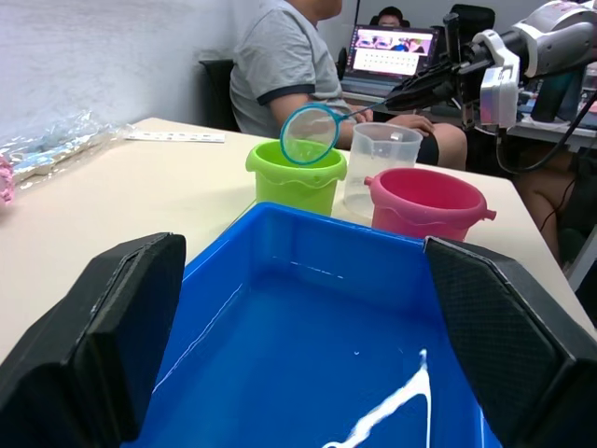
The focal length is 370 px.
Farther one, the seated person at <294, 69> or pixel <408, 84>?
The seated person at <294, 69>
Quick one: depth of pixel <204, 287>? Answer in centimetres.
26.9 centimetres
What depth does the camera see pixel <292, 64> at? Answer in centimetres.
95.8 centimetres
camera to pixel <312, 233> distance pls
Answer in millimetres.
329 millimetres
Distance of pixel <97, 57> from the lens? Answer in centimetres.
75.1 centimetres
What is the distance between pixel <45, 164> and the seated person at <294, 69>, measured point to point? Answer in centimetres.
63.5 centimetres
